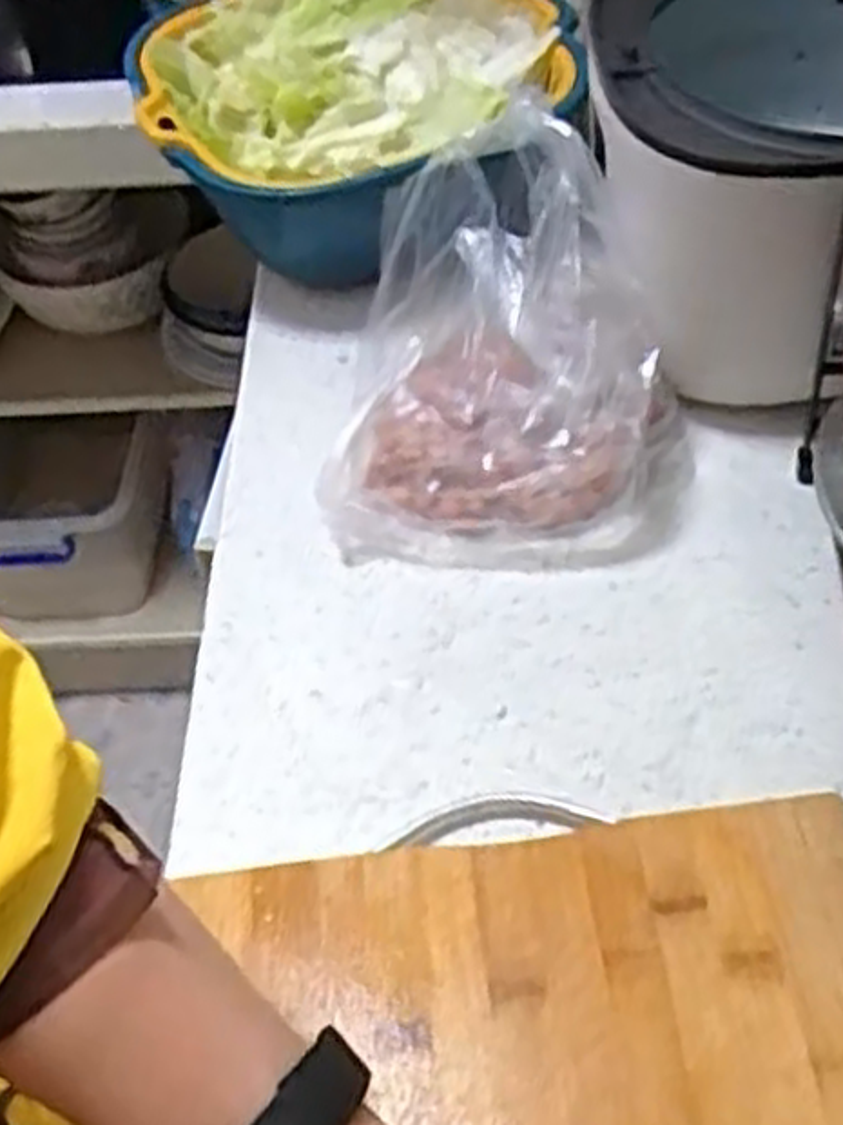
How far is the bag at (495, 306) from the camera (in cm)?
64.4
